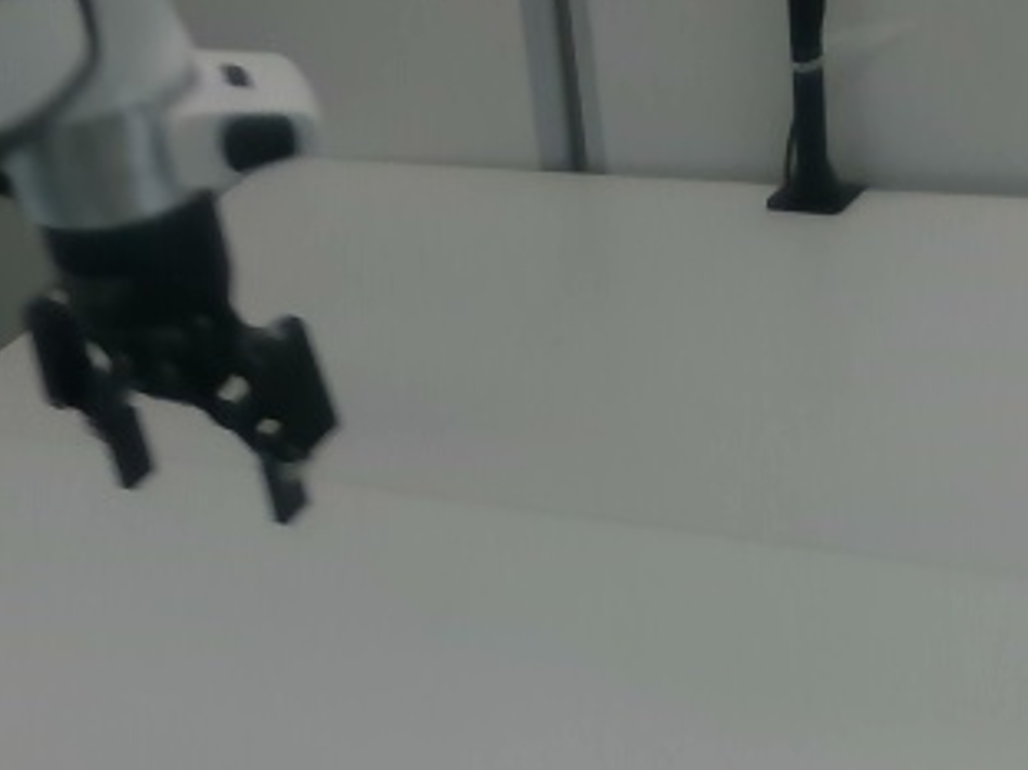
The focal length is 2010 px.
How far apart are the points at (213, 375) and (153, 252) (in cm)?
6.9
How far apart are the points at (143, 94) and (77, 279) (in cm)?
9.2
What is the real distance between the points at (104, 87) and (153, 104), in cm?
2.2
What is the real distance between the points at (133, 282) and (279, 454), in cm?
10.5
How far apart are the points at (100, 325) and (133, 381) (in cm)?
5.9
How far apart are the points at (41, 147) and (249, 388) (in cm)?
15.7
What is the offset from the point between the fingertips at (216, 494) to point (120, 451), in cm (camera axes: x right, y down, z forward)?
-4.6, -2.1, -0.1
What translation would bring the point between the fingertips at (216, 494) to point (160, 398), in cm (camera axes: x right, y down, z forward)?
-1.9, -4.1, -4.4
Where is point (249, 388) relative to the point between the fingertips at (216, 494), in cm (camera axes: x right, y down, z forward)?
2.2, -4.5, -4.8
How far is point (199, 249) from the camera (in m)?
0.855
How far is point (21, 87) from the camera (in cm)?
72.6
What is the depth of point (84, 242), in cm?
83.8
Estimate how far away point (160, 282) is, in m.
0.848
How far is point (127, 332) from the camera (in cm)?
86.1
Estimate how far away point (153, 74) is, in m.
0.798
